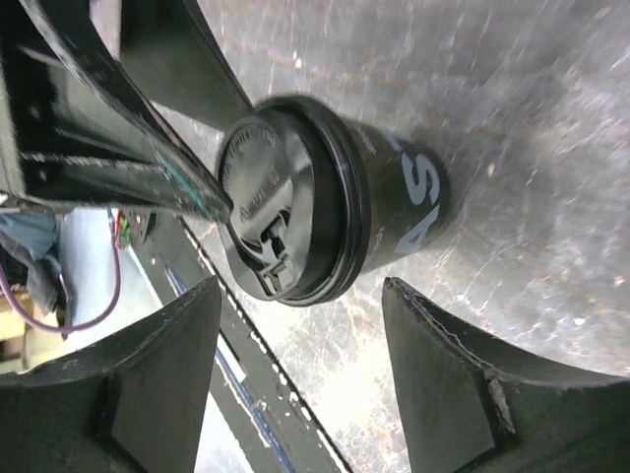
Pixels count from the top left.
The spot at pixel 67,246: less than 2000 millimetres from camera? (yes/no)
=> Yes.
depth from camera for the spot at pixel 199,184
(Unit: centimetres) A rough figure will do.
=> 17
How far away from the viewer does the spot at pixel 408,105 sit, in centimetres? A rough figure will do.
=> 24
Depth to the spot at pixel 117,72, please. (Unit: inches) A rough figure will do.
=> 5
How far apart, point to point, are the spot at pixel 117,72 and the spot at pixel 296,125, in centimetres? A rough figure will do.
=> 6
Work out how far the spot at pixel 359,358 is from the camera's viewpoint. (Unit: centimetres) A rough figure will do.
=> 29
